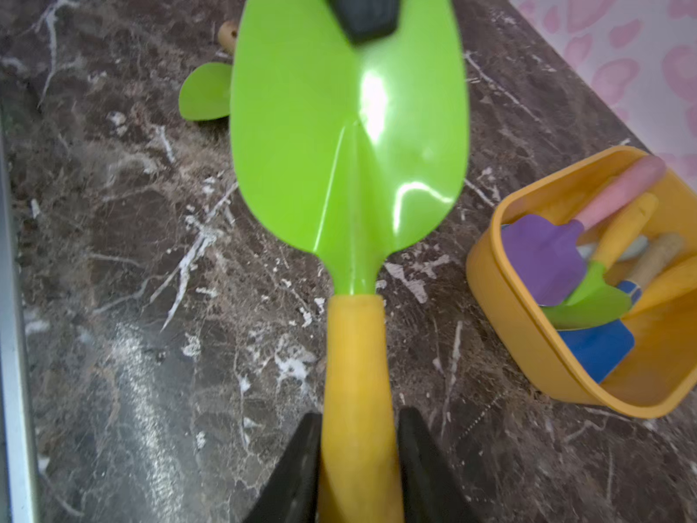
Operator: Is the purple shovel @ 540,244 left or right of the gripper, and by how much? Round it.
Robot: right 16cm
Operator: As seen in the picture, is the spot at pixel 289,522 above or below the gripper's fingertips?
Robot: below
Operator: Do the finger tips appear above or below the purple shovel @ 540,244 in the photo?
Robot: below
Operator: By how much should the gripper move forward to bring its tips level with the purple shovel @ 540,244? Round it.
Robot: around 18cm
